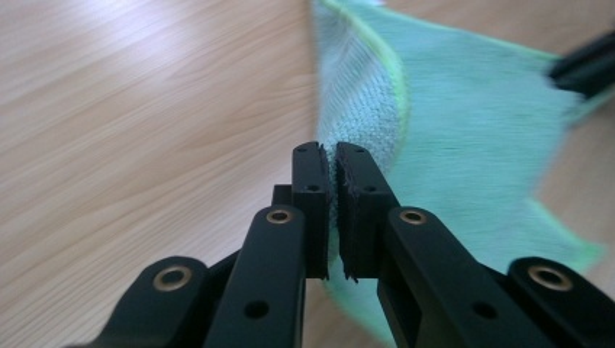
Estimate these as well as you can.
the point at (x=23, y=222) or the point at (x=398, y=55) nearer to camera the point at (x=23, y=222)
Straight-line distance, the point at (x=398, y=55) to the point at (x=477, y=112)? approximately 0.069 m
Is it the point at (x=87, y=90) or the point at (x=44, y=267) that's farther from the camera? the point at (x=87, y=90)
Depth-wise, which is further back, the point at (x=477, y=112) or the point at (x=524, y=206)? the point at (x=477, y=112)
